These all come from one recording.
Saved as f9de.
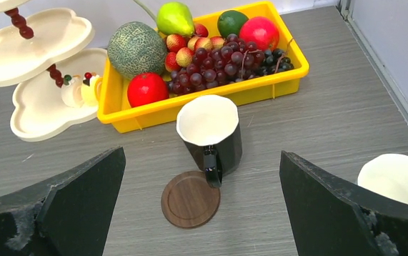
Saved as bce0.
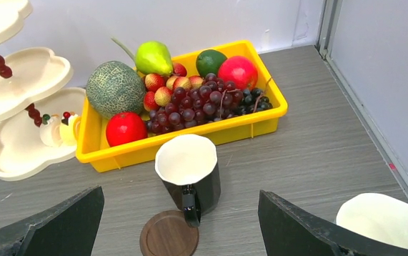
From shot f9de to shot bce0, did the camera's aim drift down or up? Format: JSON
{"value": "up"}

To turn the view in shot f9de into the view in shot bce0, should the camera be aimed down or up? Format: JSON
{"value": "up"}

